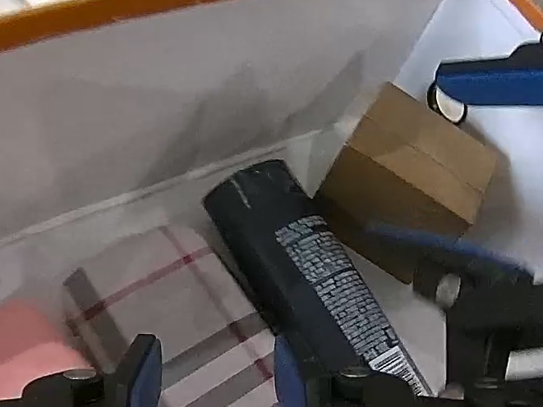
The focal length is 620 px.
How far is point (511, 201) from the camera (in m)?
0.248
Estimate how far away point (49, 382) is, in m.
0.104
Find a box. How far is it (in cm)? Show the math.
Pixel: (410, 171)
Edge pixels: (343, 147), (466, 228)
Span in pixels = √((466 - 343)² + (228 - 147)²) = 147 px
Real span ≈ 5.5 cm
Distance = focal length × real span / span in pixels = 620 × 5.5 / 147 = 23.2 cm
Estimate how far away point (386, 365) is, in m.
0.206
